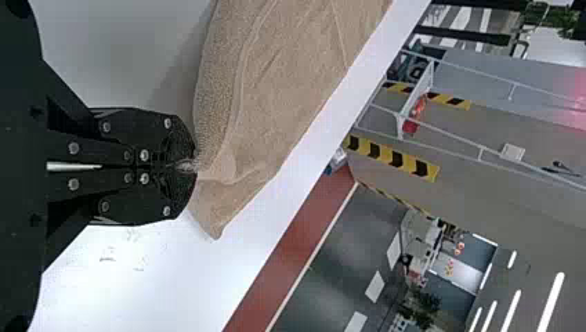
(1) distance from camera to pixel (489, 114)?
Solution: It's roughly 2.188 m from the lens.
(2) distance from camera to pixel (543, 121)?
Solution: It's roughly 2.043 m from the lens.
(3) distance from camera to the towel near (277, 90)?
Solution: It's roughly 0.416 m from the lens.
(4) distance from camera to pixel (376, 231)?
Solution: It's roughly 4.883 m from the lens.
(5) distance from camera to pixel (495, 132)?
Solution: It's roughly 2.104 m from the lens.
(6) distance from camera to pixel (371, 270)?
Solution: It's roughly 5.680 m from the lens.
